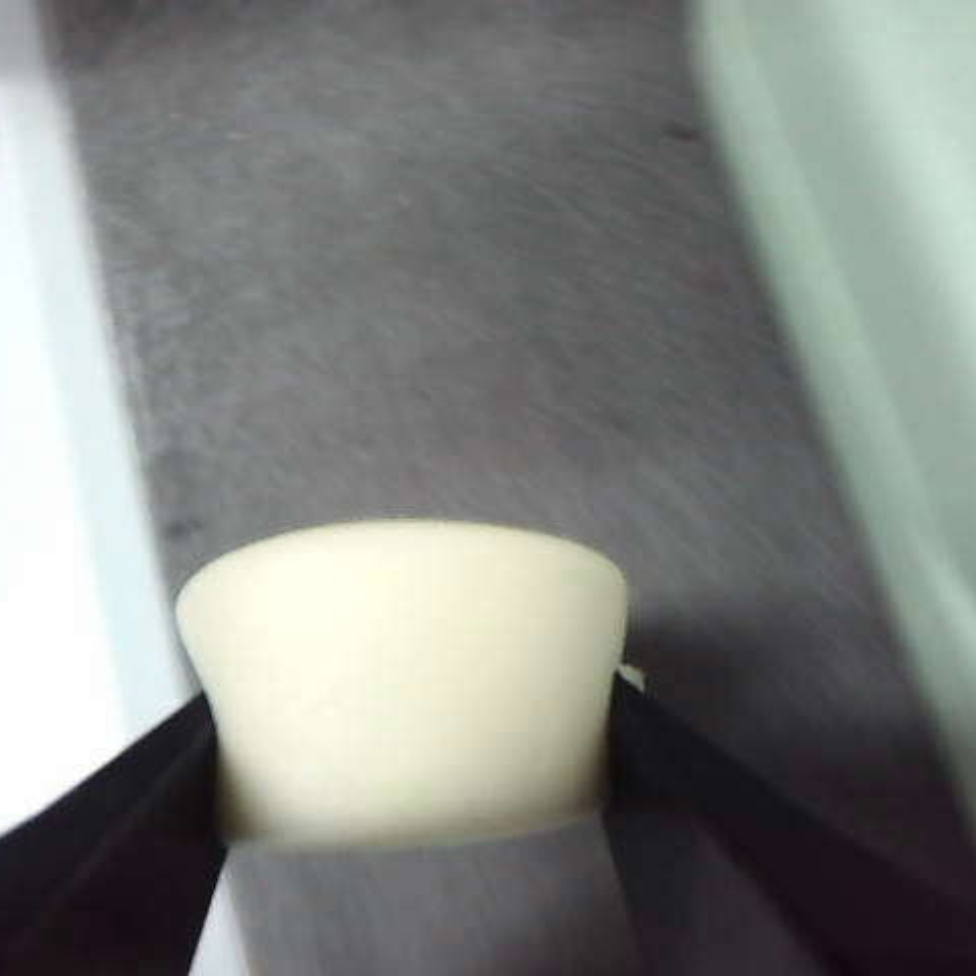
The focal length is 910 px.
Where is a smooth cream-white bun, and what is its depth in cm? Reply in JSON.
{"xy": [405, 676], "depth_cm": 9.3}
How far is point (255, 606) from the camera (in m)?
0.099
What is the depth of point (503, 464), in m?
0.214
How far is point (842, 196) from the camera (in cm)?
14.6
